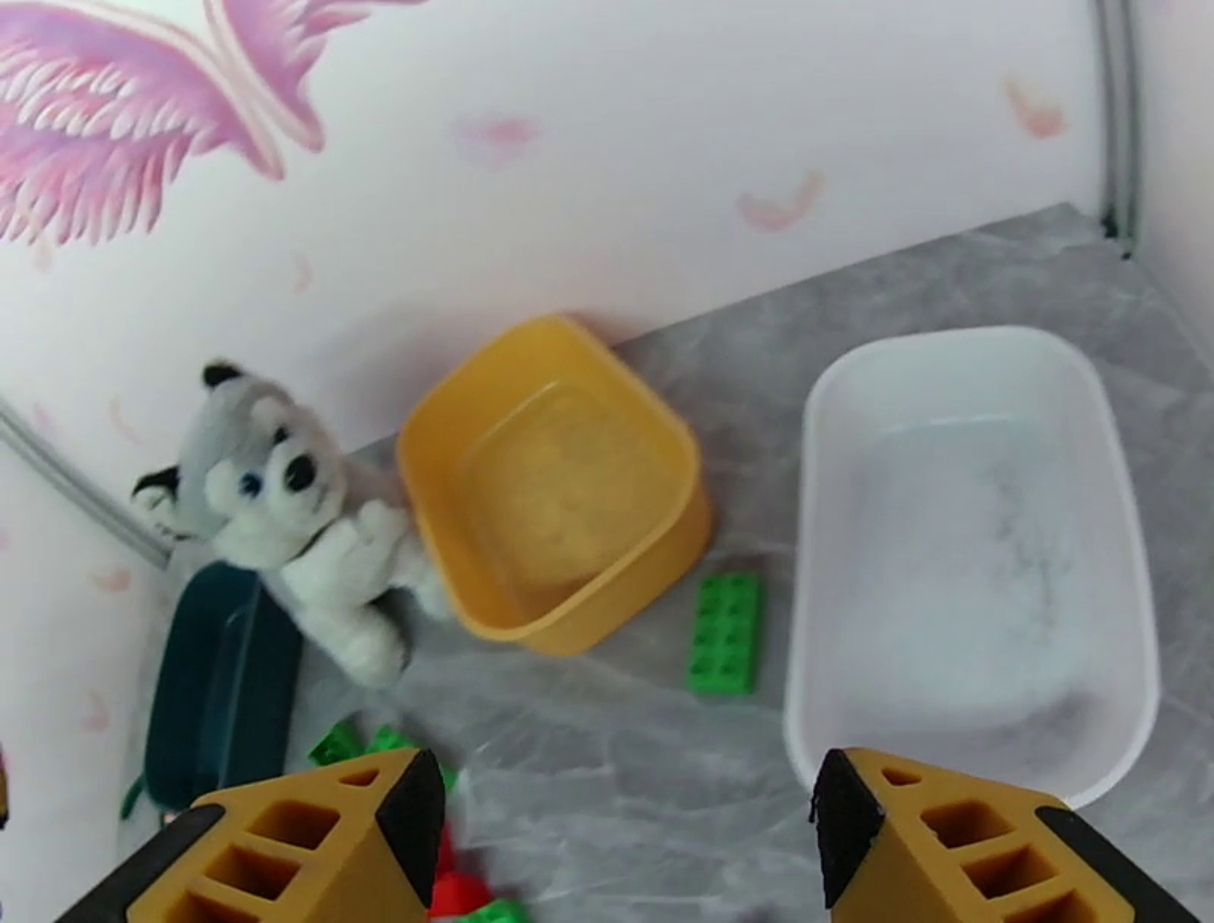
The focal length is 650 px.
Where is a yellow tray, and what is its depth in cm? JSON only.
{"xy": [554, 481], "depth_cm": 45.7}
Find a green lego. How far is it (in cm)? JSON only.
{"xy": [730, 597], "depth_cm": 33.0}
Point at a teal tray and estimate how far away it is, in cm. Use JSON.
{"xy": [208, 709], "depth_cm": 47.9}
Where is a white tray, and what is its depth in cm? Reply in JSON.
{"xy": [976, 617], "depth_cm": 27.9}
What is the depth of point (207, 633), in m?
0.52
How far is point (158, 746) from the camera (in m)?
0.41
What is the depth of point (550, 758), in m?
0.34
